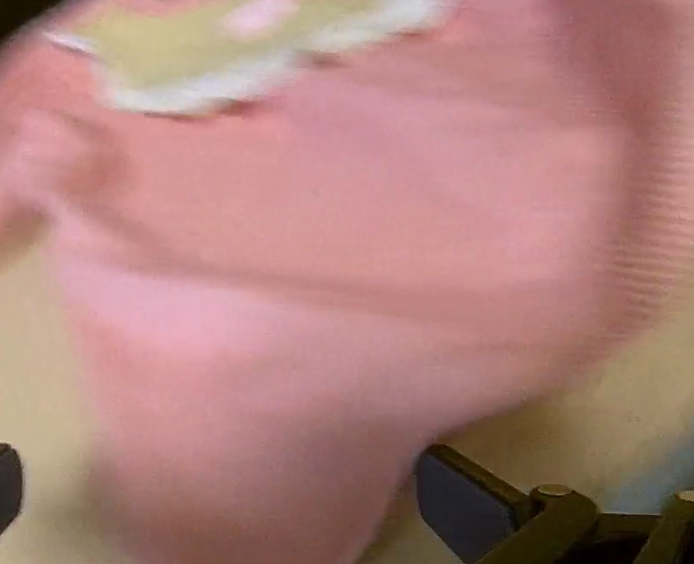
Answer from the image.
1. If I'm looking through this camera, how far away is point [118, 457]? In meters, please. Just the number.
0.177
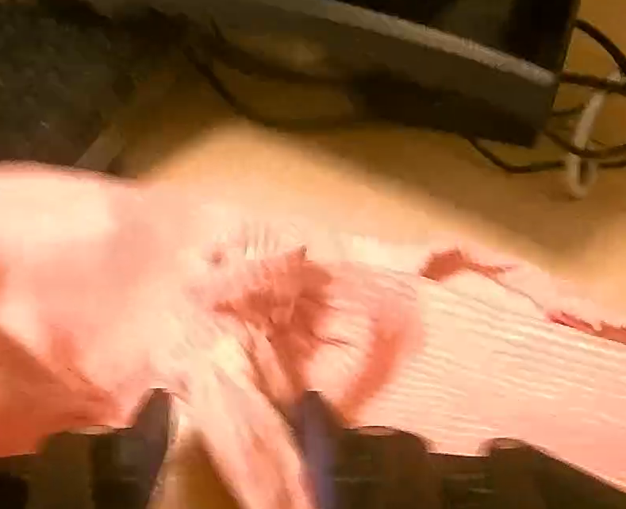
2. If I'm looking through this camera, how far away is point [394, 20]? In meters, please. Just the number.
0.200
